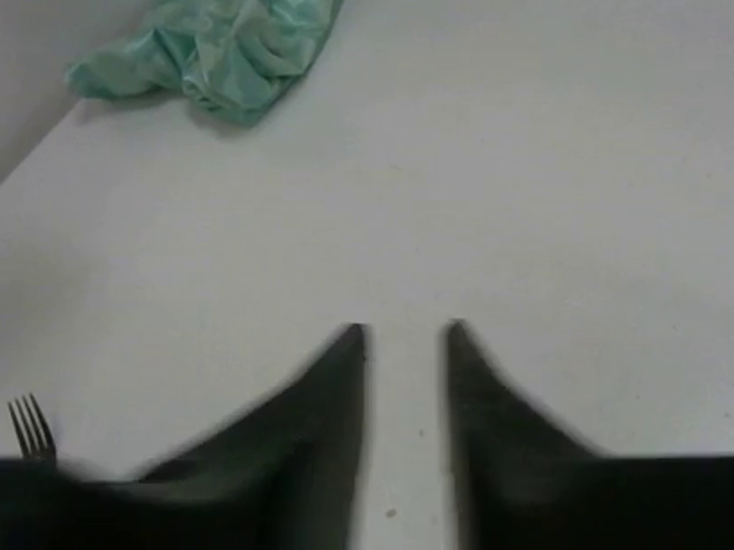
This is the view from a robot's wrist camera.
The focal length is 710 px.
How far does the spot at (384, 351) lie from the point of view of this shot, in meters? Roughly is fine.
0.44 meters

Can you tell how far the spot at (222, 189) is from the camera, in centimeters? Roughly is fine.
58 centimeters

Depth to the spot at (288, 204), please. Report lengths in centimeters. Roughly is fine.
54 centimeters

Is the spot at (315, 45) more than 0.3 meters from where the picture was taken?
Yes

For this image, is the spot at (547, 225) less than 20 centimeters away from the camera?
No

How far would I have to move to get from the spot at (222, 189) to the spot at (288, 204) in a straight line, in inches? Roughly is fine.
3 inches

